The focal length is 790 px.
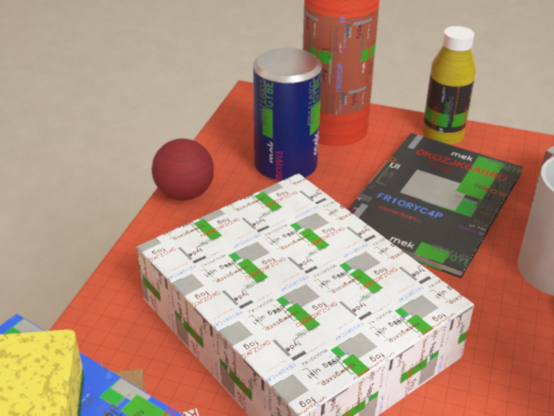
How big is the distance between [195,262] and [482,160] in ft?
1.173

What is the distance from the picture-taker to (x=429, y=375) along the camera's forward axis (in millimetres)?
599

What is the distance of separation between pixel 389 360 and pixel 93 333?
0.246m

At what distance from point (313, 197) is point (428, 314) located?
0.527ft

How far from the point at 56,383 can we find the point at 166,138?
2.166 meters

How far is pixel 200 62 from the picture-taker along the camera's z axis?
2836 mm

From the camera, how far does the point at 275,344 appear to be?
1.813 feet

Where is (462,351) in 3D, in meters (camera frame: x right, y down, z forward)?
(0.145, 0.112, 0.616)

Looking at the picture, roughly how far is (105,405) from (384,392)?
0.273 m

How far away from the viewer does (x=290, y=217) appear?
0.664m

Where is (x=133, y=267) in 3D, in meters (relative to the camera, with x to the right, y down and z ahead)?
(-0.128, 0.053, 0.703)

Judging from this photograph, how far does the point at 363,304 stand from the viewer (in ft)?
1.914

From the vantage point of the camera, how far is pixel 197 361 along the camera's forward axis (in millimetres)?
619

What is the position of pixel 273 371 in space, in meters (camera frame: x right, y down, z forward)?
(-0.002, 0.110, 0.534)

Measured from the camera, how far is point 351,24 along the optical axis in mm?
770

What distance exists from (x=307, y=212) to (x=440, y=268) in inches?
5.30

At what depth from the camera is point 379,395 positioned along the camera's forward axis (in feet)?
1.845

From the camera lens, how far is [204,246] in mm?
635
